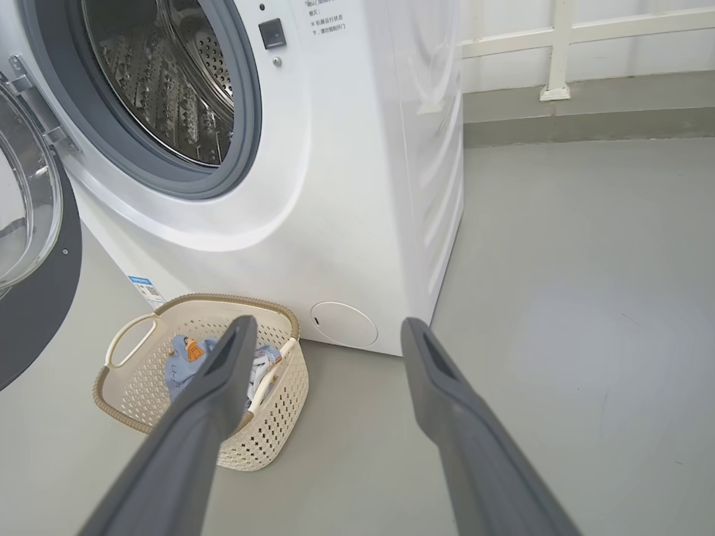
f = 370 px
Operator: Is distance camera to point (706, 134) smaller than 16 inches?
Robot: no
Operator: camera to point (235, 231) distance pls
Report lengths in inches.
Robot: 19.9 inches
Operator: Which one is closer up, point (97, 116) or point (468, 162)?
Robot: point (97, 116)
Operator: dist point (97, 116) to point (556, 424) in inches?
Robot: 28.0 inches
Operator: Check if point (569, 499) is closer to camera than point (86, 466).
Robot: yes
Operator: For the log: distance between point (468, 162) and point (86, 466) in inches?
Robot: 40.9 inches
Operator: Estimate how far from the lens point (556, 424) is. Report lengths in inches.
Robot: 18.3 inches
